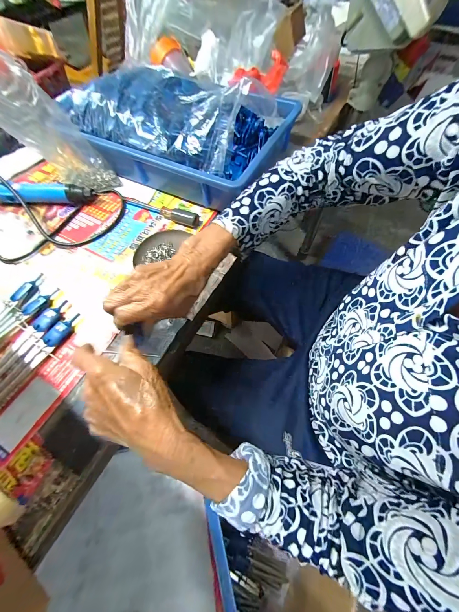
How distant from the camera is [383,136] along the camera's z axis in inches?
8.82

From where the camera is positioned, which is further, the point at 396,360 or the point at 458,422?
the point at 396,360

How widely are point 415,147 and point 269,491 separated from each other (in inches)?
12.40

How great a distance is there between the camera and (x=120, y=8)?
3.287 ft

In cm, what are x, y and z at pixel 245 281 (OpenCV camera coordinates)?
(3.3, -5.1, 50.2)

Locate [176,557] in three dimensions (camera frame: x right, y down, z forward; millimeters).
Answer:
(-74, 350, 338)

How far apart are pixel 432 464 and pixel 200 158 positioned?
0.458m

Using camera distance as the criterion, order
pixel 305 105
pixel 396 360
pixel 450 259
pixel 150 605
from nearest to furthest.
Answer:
1. pixel 450 259
2. pixel 396 360
3. pixel 150 605
4. pixel 305 105

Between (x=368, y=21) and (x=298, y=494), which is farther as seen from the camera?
(x=368, y=21)

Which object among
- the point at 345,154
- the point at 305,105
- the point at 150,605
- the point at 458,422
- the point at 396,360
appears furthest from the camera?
the point at 305,105

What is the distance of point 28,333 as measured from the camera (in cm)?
34.7

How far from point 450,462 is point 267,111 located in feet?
1.956

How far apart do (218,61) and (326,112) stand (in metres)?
0.297

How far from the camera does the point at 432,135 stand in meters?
0.195

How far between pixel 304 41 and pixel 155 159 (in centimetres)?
53.9

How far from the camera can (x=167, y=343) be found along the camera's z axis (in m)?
0.332

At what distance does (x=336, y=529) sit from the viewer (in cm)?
20.2

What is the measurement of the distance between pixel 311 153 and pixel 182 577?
0.575 m

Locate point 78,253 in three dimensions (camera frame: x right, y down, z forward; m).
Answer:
(-0.264, -0.091, 0.426)

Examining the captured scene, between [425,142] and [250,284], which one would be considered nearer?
[425,142]

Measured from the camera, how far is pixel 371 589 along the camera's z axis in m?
0.172

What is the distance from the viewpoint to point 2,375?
325 mm

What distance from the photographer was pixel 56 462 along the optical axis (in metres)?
0.274
